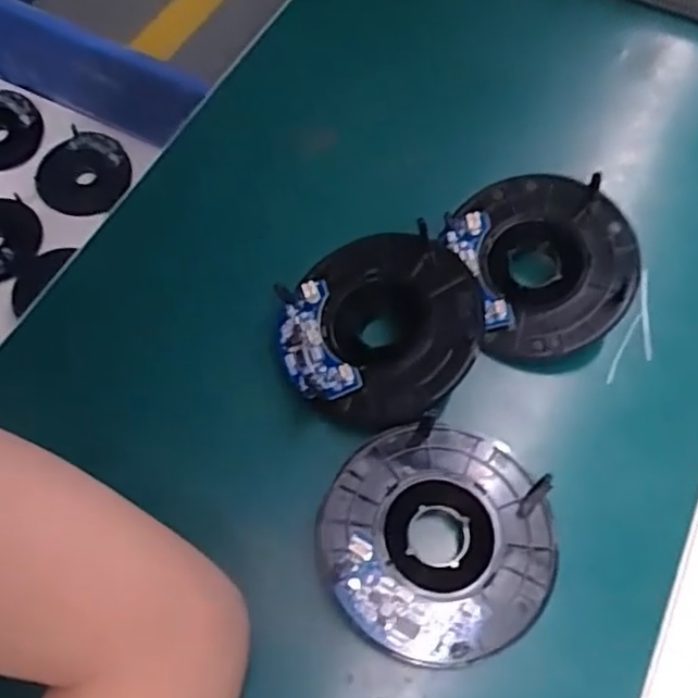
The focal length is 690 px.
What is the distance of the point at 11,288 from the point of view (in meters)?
0.735

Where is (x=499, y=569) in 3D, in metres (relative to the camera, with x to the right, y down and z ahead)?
(0.066, 0.096, 0.303)

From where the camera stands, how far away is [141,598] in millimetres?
242

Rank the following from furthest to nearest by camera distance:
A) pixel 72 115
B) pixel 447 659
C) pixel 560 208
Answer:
pixel 72 115 > pixel 560 208 > pixel 447 659

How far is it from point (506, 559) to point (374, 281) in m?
0.151

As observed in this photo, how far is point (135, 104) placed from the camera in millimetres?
774

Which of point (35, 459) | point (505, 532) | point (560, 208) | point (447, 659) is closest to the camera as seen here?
point (35, 459)

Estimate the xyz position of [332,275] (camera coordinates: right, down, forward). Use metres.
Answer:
(-0.009, -0.039, 0.365)

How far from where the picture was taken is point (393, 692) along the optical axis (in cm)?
29.6

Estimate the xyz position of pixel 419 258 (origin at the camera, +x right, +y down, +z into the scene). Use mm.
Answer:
(36, -47, 358)

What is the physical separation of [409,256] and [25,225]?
560mm

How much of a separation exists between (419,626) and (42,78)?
76.9 centimetres

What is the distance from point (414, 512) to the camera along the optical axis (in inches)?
12.41

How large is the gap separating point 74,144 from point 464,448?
2.183 feet

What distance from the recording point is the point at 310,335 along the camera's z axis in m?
0.350

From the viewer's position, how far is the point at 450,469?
1.059 feet

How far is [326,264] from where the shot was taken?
0.369 metres

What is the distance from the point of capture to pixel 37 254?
0.729m

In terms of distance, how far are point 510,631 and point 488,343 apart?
0.467 ft

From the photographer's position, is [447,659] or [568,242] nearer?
[447,659]

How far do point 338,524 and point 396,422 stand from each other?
5.7 centimetres

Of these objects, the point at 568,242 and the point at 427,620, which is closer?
the point at 427,620
